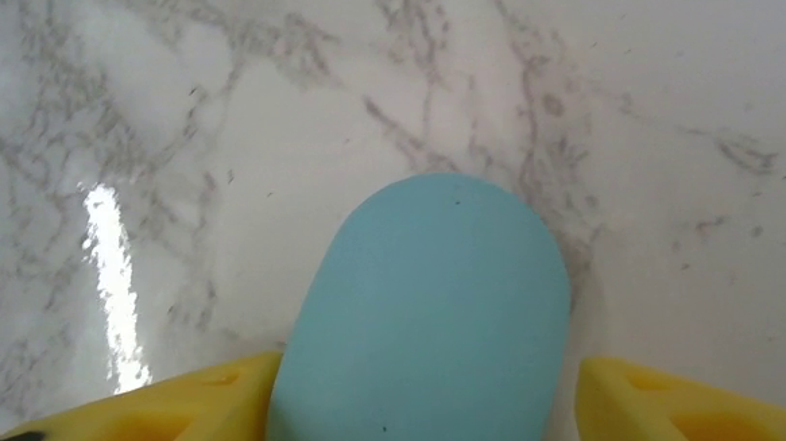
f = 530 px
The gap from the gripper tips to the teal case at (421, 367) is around 2.1 cm.
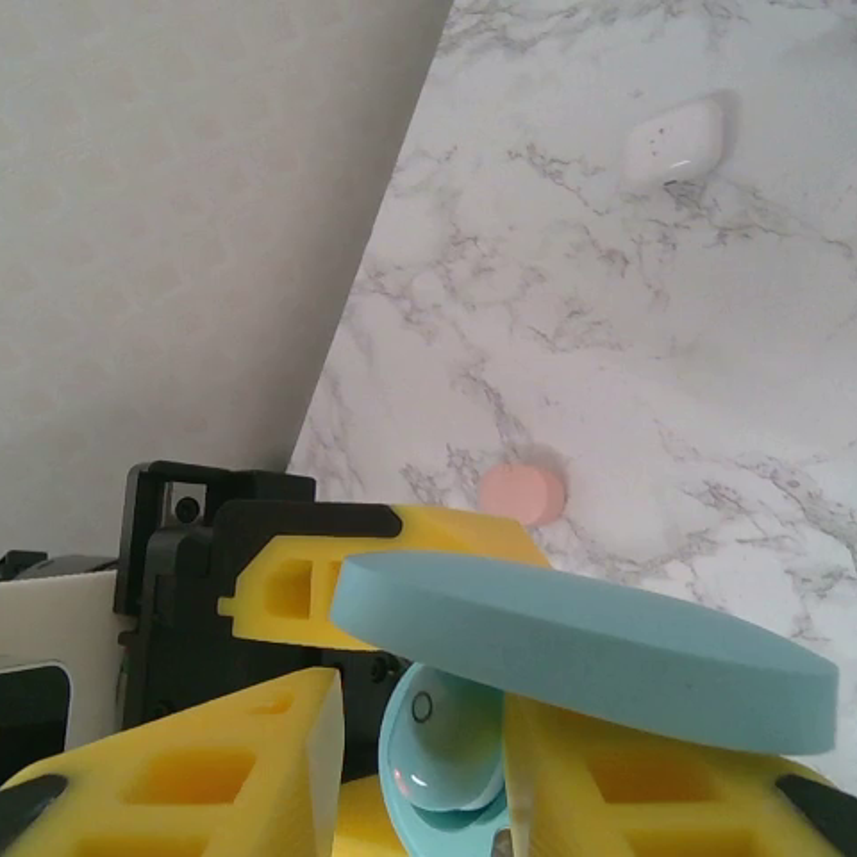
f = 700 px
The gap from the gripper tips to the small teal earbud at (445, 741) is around 2.0 cm.
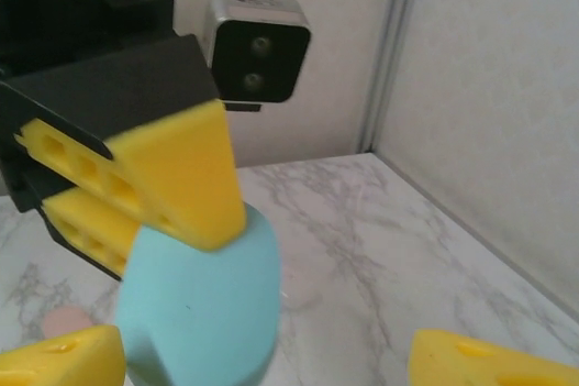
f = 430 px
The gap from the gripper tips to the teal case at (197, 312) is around 2.0 cm.
